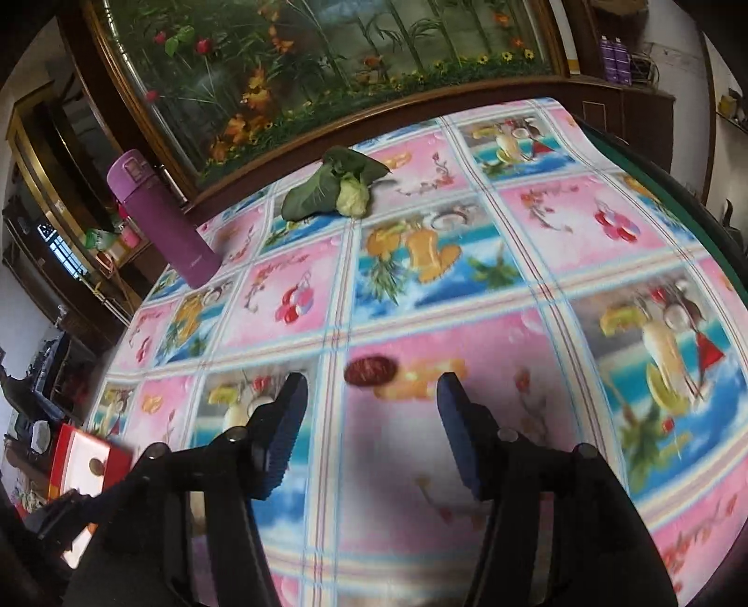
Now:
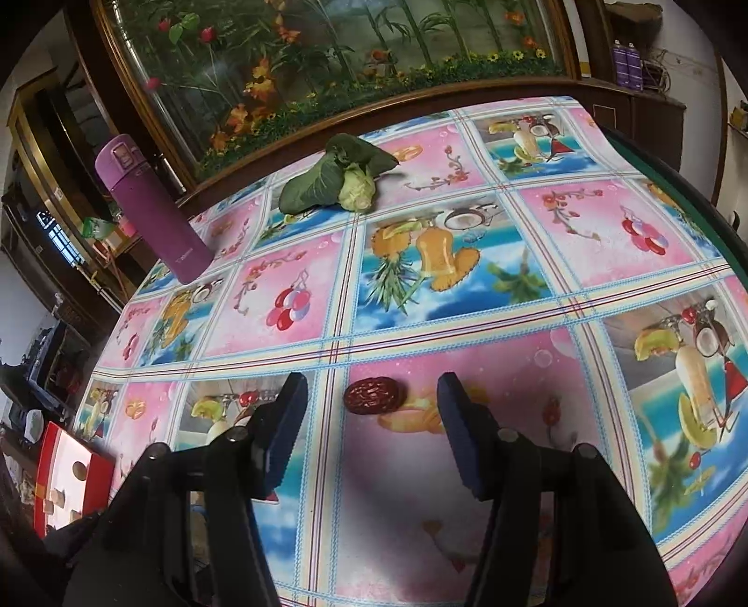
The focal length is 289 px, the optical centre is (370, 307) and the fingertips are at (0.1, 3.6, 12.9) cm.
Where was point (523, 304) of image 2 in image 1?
[498, 290]
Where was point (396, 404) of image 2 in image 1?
[388, 377]
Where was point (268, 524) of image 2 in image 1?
[280, 491]
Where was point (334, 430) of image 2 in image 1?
[337, 403]
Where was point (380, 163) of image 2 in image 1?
[373, 171]
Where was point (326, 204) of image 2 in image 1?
[325, 211]
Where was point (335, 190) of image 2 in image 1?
[333, 198]
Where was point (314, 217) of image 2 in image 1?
[314, 223]
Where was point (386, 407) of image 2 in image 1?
[381, 381]
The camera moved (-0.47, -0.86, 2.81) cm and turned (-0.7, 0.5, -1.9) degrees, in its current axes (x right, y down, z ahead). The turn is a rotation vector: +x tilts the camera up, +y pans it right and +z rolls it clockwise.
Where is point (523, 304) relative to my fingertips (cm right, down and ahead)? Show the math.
In image 1: (498, 290)
Lens distortion: too large to triangulate
Depth by eye ≈ 14.8 cm
Right of the camera ≈ 8.7 cm
Down from the camera ≈ -0.2 cm
From the fingertips = (right, down, depth) − fingertips = (8.7, -0.2, 14.8) − (0.1, 3.6, 12.9) = (8.6, -3.8, 1.9) cm
Would the fingertips close on that exact spot? no
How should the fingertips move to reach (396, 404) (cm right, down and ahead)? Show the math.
In image 1: (388, 377)
Lens distortion: too large to triangulate
Depth by eye ≈ 13.1 cm
Right of the camera ≈ 1.2 cm
Down from the camera ≈ 4.6 cm
From the fingertips = (right, down, depth) − fingertips = (1.2, 4.6, 13.1) − (0.1, 3.6, 12.9) = (1.1, 1.0, 0.2) cm
Would the fingertips close on that exact spot? yes
